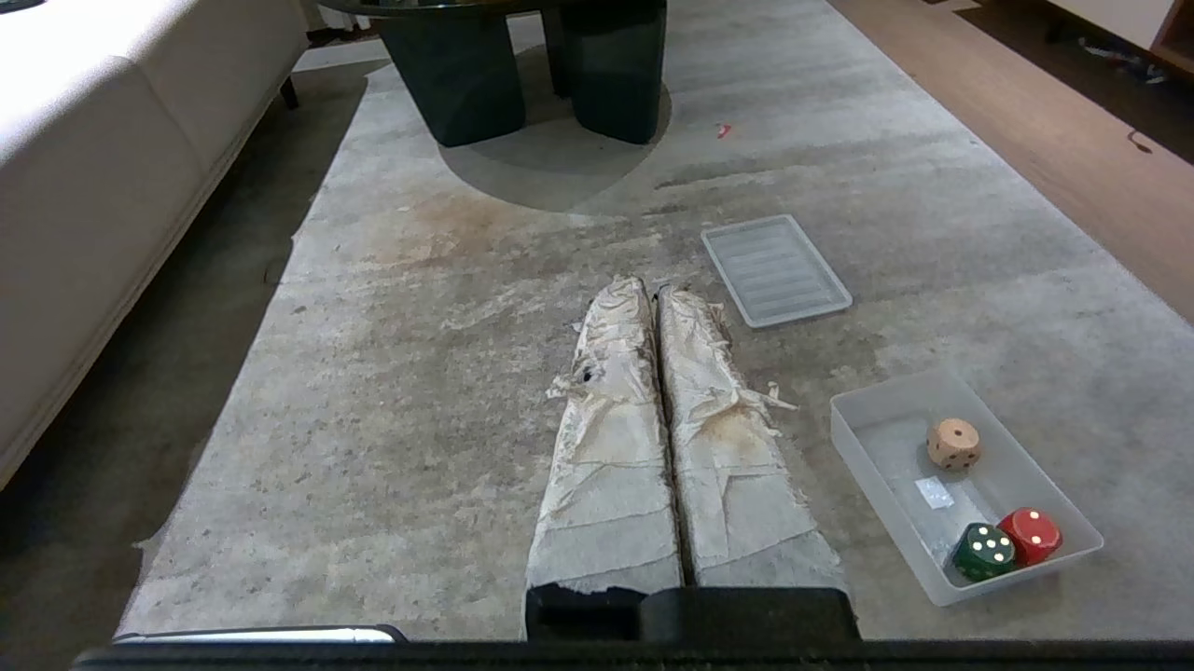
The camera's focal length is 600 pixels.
Question: If this photo were cut into a left photo and a right photo, which one, right or left, would the beige die located at [953, 445] mostly be missing from?
Answer: left

Question: If only the right half of the picture were blacked out, would the beige die located at [953, 445] be mostly blacked out too?
Answer: yes

Question: Does the green die located at [984, 550] appear somewhere other than right of the photo's centre?
Answer: no

